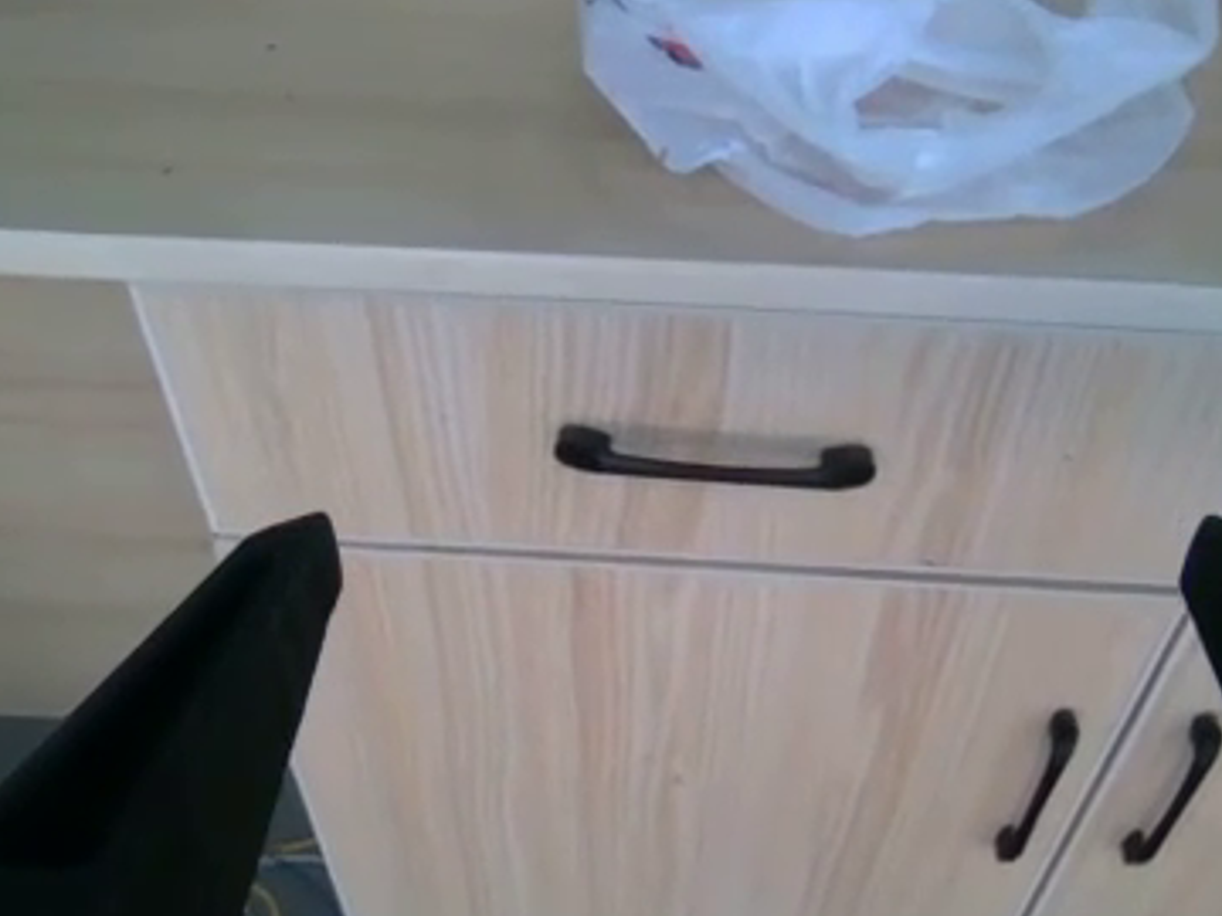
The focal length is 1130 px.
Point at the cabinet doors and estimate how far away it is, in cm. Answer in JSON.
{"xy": [724, 880], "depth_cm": 68.3}
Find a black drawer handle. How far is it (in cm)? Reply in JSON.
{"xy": [714, 463], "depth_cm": 45.5}
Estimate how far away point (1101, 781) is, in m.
0.601
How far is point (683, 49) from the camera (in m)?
0.383
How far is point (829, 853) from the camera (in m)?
0.657
